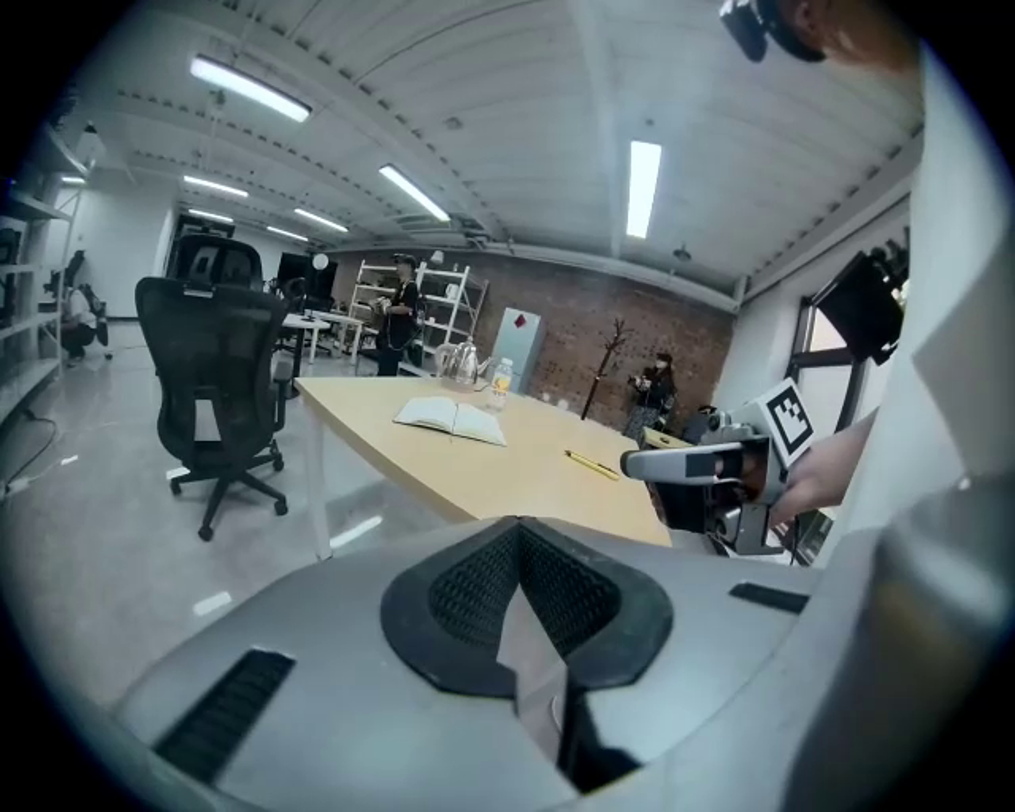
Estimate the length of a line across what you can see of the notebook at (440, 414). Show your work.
True span ≈ 27.7 cm
Endpoints: (404, 406), (500, 428)
Span in pixels = √((500 − 404)² + (428 − 406)²) = 98 px
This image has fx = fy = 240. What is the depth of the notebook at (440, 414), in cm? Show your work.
Depth = focal length × true span / span in pixels = 240 × 27.7 / 98 = 67.8 cm
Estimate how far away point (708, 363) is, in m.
2.725
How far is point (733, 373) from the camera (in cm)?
233.6
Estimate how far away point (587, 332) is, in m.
3.312
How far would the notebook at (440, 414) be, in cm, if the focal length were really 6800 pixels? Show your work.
Depth = focal length × true span / span in pixels = 6800 × 27.7 / 98 = 1922.0 cm
